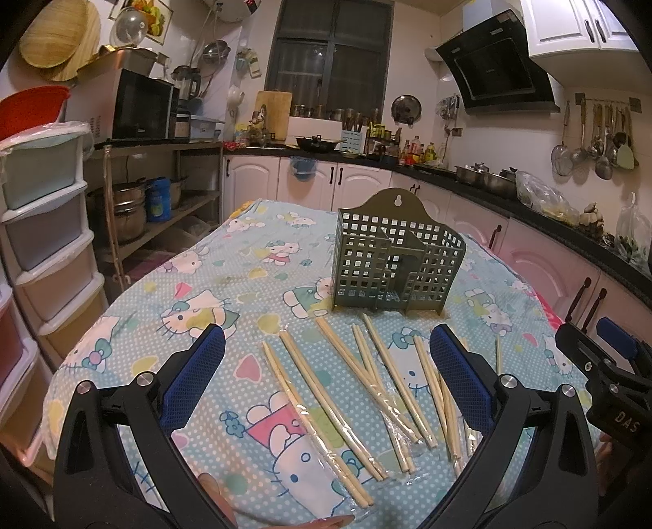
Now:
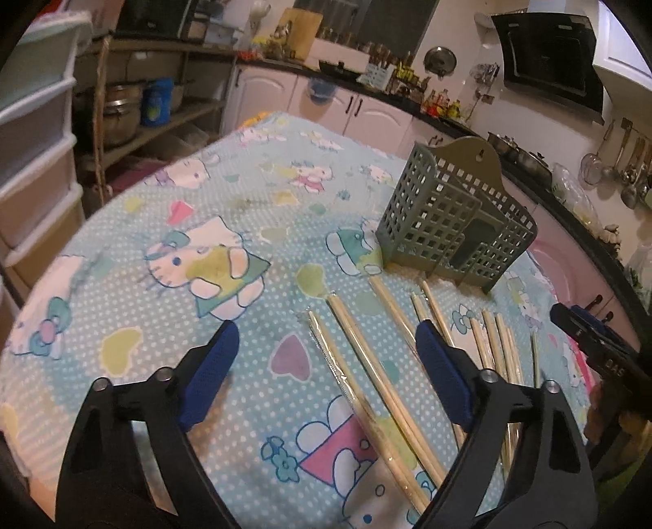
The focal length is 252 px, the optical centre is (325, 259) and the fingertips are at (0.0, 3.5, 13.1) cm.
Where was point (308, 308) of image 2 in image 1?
[264, 340]
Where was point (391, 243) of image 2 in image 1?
[333, 290]
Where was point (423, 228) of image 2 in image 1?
[352, 273]
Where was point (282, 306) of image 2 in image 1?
[246, 340]
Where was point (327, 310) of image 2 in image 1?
[279, 341]
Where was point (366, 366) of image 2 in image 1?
[303, 374]
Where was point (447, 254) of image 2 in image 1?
[382, 289]
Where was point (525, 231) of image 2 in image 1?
[454, 250]
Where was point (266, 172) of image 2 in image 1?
[245, 255]
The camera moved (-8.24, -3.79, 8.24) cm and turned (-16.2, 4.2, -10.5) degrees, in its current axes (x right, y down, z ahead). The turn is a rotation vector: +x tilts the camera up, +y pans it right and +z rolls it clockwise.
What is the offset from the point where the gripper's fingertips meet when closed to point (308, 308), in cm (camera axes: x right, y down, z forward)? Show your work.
In image 1: (264, 340)
Lens distortion: too large to triangulate
Depth by eye ≈ 18.7 cm
Right of the camera = (x − centre x) × depth ÷ focal length = (308 − 325) × 18.7 ÷ 252 = -1.3 cm
Down from the camera = (y − centre y) × depth ÷ focal length = (308 − 259) × 18.7 ÷ 252 = 3.6 cm
Offset = (right, down, depth) − fingertips = (-1.3, 3.6, 18.7) − (0.0, 3.5, 13.1) = (-1.3, 0.1, 5.6) cm
Between the fingers? no
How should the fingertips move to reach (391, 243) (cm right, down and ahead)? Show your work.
In image 1: (333, 290)
Lens distortion: small
Without the rotation = (333, 290) rotated by (16.2, -4.2, 10.5) degrees = (315, 218)
Parallax in x = 315 − 391 = -76 px
Pixels from centre = 315 − 325 = -10 px
Depth = (focal length × move right − pixels from centre × move ahead) ÷ parallax = (252 × (-8.24) − (-10) × 8.24) ÷ (-76) = (-2076.48 − (-82.4)) ÷ (-76) = -1994.08 ÷ (-76) = 26.2 cm
Right of the camera ≈ 7.1 cm
Down from the camera ≈ -1.7 cm
Offset = (right, down, depth) − fingertips = (7.1, -1.7, 26.2) − (0.0, 3.5, 13.1) = (7.1, -5.2, 13.1) cm
Between the fingers? no
